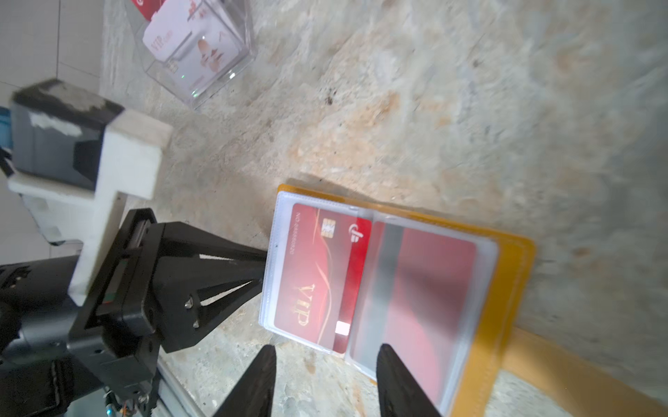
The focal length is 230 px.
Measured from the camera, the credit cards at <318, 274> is 6.1 in away.
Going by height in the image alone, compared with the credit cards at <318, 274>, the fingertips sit lower.
